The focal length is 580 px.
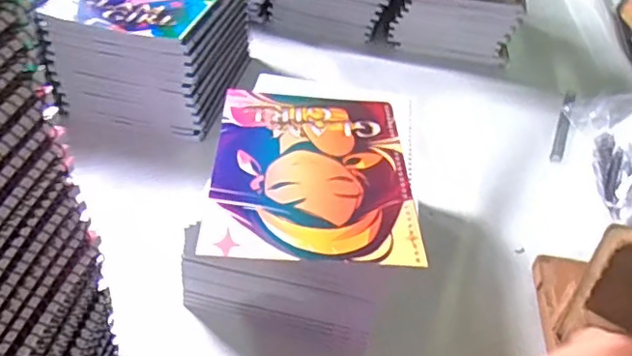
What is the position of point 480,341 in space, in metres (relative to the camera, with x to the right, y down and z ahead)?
(0.134, 0.133, 0.469)

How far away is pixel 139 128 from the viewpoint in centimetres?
61.2

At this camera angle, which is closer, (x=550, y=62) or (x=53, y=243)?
(x=53, y=243)

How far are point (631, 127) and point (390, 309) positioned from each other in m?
0.313

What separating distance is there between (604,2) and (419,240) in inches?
30.82

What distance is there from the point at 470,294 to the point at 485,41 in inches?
15.96

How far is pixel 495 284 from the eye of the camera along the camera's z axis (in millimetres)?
492

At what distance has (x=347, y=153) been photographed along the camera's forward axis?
45.3 cm

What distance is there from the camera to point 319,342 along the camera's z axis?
42.9 cm

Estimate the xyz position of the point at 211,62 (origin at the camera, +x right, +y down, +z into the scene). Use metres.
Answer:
(-0.110, -0.121, 0.603)

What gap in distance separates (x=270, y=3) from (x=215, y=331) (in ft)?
1.679

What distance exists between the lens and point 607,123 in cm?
65.1

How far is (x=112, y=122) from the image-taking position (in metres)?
0.609

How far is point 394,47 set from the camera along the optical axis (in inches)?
31.57

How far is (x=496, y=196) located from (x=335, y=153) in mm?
207

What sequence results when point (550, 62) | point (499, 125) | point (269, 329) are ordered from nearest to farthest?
point (269, 329)
point (499, 125)
point (550, 62)

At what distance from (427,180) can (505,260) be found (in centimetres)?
11.4

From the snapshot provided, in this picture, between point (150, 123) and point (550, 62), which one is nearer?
point (150, 123)

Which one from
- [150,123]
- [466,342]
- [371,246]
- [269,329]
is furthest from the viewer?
[150,123]

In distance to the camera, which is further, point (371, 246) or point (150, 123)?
point (150, 123)

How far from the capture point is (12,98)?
23.1 cm

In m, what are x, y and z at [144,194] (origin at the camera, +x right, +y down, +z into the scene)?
(-0.163, 0.016, 0.547)

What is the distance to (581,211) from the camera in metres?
0.564
